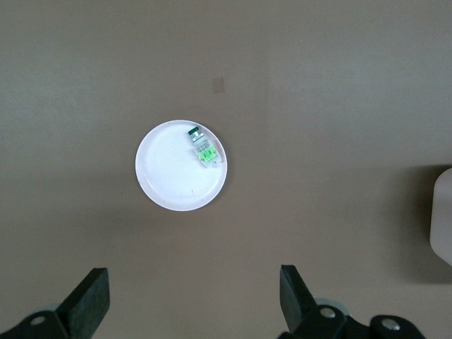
<question>Is the gripper pointing at the white plate @ 173,177 tightly enough, meaning within 3.3cm? Return JSON.</question>
<answer>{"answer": false}</answer>
<question>Tell me whether the jaws would still fall short of the white plate @ 173,177 once pushed 30cm along their axis. Return JSON.</question>
<answer>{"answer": true}</answer>
